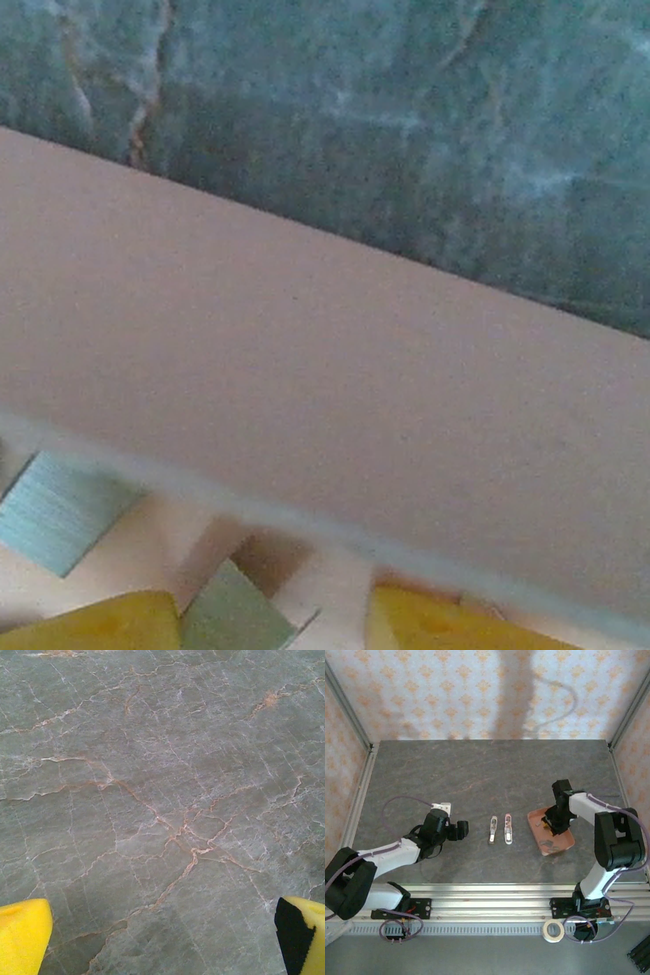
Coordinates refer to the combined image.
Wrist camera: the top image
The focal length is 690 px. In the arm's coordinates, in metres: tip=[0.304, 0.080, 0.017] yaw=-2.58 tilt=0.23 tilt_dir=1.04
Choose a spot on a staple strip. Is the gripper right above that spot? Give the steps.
Staple strip: pixel (224, 640)
Going straight down, the gripper lands at: (272, 619)
Error right in the picture ~ -0.005 m
Error up in the picture ~ 0.001 m
Picture right, in the arm's axes = (cos(yaw), sin(yaw)) = (cos(-2.58), sin(-2.58)) = (-0.846, -0.533)
Picture up, in the arm's axes = (-sin(yaw), cos(yaw)) = (0.533, -0.846)
Move = error right * picture right + error up * picture up = -0.005 * (-0.846, -0.533) + 0.001 * (0.533, -0.846) = (0.005, 0.002) m
Goal = tip + move = (0.304, 0.080) + (0.005, 0.002) = (0.309, 0.082) m
Distance to move = sqrt(0.005**2 + 0.002**2) = 0.005 m
Lined up (within 0.02 m)? 0.005 < 0.02, so yes
